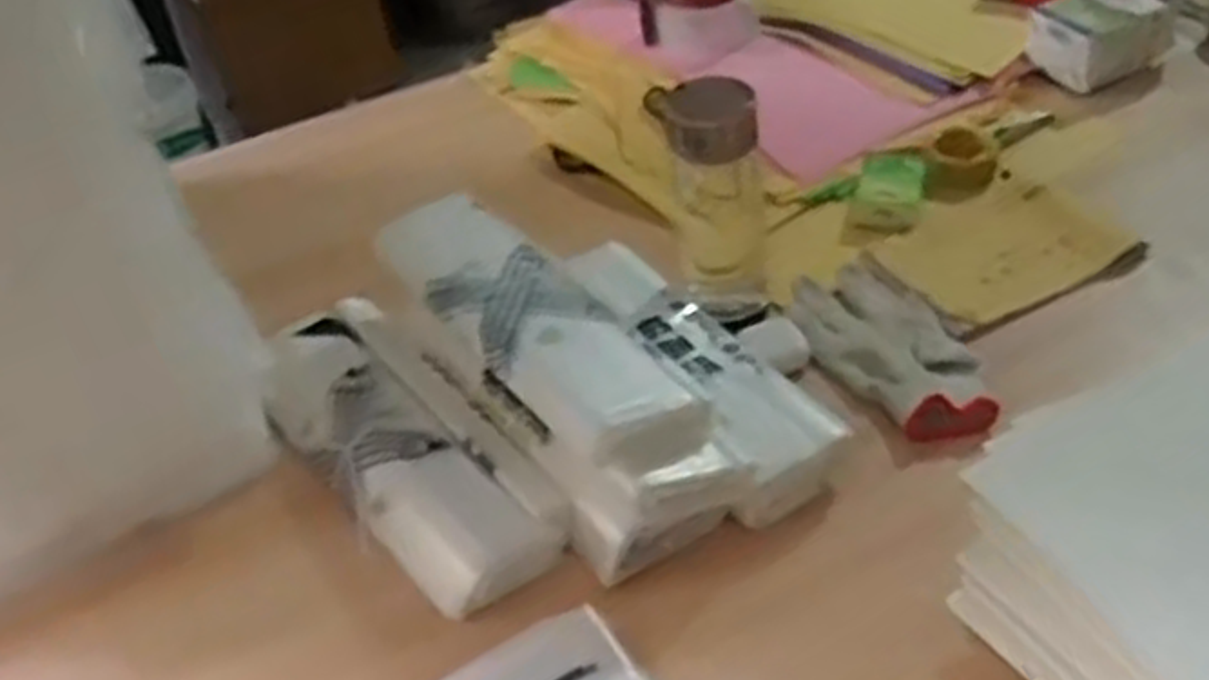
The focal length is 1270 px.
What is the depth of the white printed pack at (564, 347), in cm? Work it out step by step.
Edges: (412, 211), (669, 456)
True size ~ 23.5 cm
Size in the image = sqrt((669 - 412)**2 + (456 - 211)**2) = 355 px
Distance from the camera = focal length * true size / size in the image = 1270 * 23.5 / 355 = 84.1 cm
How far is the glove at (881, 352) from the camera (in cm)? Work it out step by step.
Edges: (800, 277), (989, 429)
True size ~ 17.6 cm
Size in the image = sqrt((989 - 800)**2 + (429 - 277)**2) = 243 px
Distance from the camera = focal length * true size / size in the image = 1270 * 17.6 / 243 = 92.0 cm
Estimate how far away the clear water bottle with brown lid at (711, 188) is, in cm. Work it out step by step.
Edges: (699, 76), (714, 301)
True size ~ 16.4 cm
Size in the image = sqrt((714 - 699)**2 + (301 - 76)**2) = 225 px
Distance from the camera = focal length * true size / size in the image = 1270 * 16.4 / 225 = 92.6 cm
